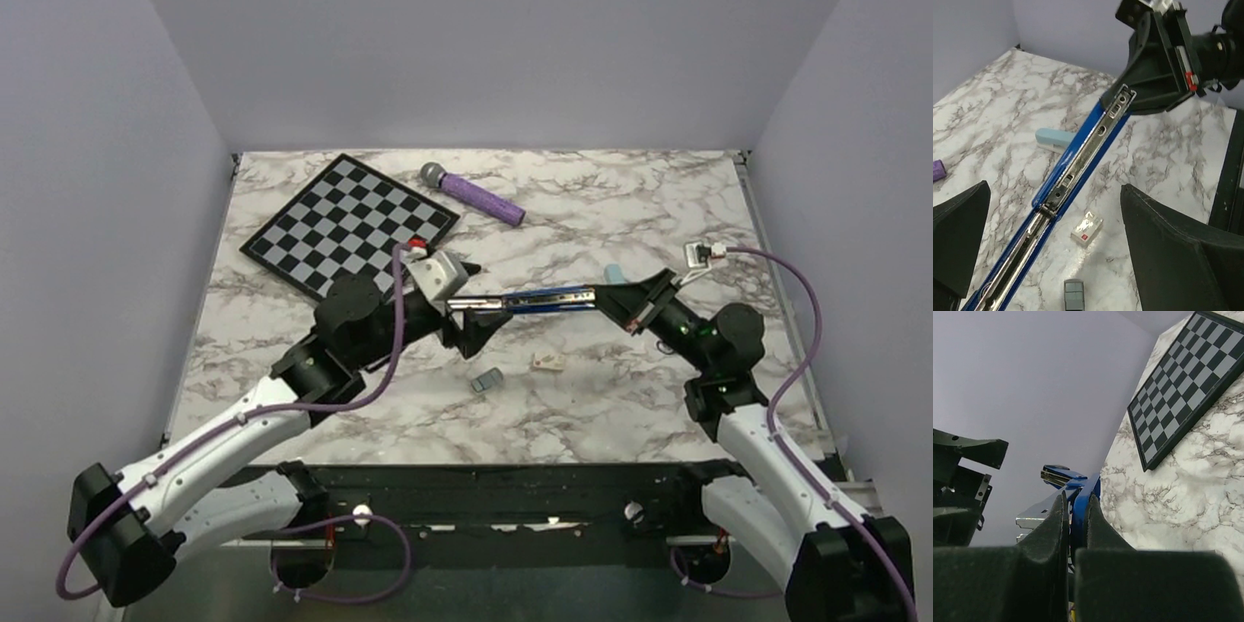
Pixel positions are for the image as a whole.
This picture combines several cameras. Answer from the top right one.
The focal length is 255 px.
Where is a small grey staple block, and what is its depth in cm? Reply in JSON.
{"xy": [1074, 295], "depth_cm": 36.9}
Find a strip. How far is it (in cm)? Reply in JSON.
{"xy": [1083, 155], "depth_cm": 22.7}
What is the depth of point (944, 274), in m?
0.096
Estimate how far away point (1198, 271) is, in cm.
6.3
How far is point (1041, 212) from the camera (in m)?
0.215
